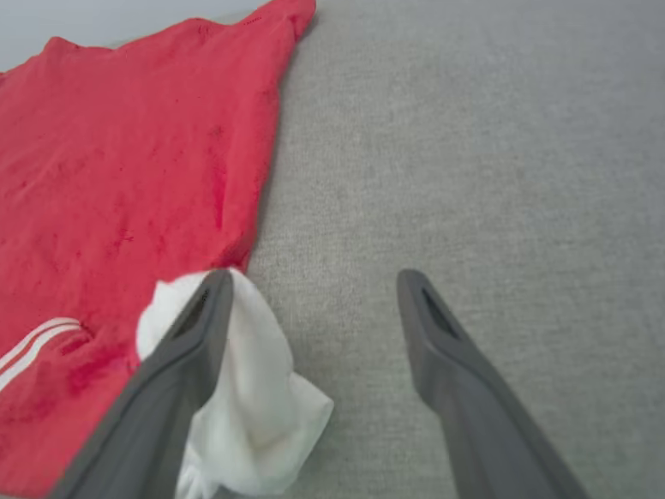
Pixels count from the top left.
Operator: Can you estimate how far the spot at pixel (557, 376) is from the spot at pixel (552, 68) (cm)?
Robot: 17.9 cm
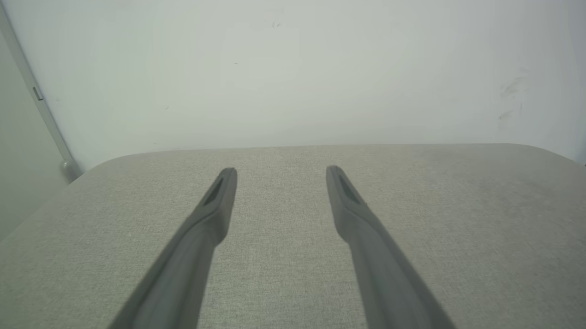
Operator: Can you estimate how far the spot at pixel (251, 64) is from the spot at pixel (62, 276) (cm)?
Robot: 54.8 cm
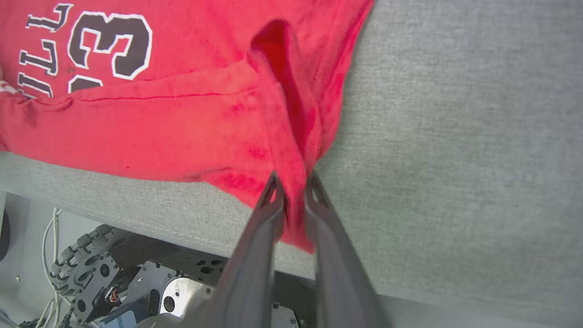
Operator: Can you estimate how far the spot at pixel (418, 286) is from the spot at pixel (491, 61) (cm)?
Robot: 12.2 cm
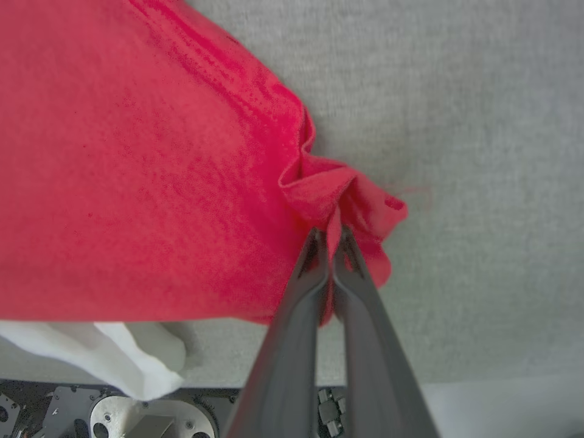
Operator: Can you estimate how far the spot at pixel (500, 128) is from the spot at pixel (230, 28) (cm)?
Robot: 11.5 cm
